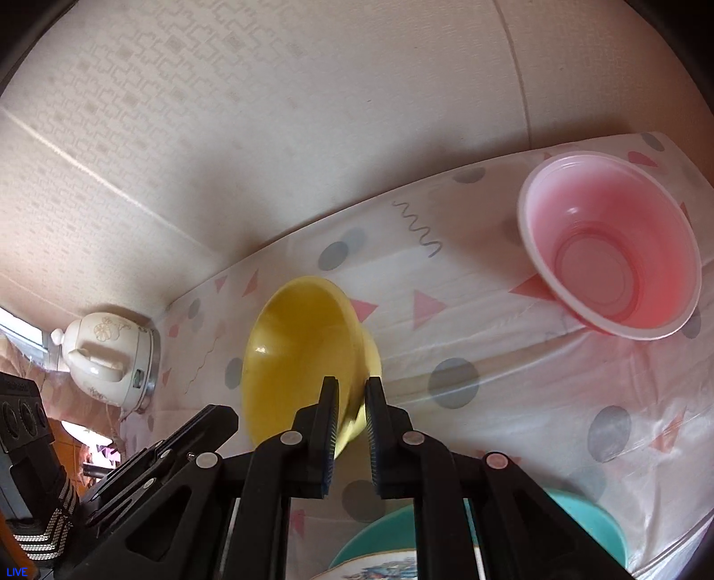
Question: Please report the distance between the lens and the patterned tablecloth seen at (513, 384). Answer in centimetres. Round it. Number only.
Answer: 13

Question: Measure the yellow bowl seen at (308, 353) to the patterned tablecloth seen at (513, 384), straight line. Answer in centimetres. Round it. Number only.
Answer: 13

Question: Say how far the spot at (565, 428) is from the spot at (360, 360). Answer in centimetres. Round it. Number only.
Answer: 12

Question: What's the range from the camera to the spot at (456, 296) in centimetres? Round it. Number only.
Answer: 17

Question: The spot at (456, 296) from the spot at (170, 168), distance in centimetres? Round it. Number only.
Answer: 28

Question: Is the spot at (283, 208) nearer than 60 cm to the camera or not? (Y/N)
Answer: Y.

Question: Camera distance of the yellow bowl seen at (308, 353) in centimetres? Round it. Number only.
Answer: 18

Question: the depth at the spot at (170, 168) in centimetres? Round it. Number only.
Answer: 20

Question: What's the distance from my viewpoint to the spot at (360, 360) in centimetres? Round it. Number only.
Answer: 12

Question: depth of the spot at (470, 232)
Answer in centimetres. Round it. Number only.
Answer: 18

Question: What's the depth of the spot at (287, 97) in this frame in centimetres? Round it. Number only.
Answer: 17

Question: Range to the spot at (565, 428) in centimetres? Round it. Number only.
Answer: 10

